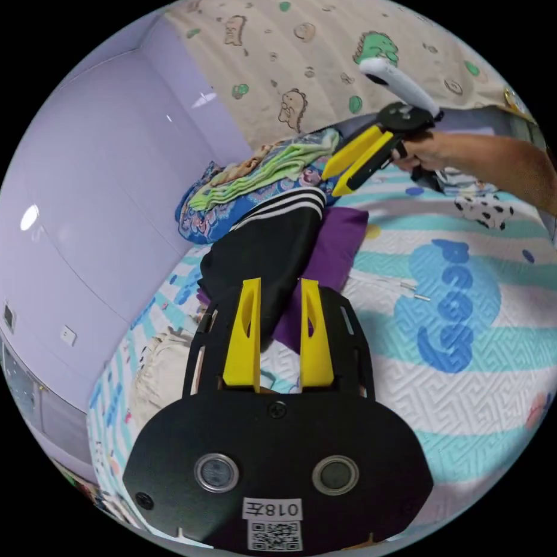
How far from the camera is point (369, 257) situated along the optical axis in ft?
1.128

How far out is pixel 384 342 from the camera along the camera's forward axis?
8.57 inches

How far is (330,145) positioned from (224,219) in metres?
0.620

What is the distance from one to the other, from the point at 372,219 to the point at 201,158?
4.686 feet

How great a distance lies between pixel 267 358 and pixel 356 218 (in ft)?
1.189

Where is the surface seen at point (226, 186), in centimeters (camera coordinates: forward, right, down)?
(75.1, -26.2, -45.8)

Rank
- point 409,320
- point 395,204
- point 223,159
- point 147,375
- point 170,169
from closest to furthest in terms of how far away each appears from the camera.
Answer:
1. point 409,320
2. point 147,375
3. point 395,204
4. point 170,169
5. point 223,159

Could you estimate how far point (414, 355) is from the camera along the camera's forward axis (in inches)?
7.04

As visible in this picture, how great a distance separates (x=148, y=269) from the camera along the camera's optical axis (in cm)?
95.6

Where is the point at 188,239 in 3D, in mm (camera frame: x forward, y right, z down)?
(1046, -621, -267)

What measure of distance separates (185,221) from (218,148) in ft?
2.428

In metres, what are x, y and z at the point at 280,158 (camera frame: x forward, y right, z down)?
(0.513, 0.007, -0.426)

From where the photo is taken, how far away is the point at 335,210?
38.5 centimetres

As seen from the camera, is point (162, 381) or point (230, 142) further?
point (230, 142)

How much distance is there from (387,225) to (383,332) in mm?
305

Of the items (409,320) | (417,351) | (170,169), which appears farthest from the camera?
(170,169)

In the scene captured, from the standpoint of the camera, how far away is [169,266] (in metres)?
1.056

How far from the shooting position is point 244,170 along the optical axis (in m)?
0.717

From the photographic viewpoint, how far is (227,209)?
74.1 cm

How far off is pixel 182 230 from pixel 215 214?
0.391 m

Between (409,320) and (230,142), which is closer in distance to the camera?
(409,320)

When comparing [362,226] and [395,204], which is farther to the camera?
[395,204]

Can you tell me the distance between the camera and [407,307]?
0.232 m
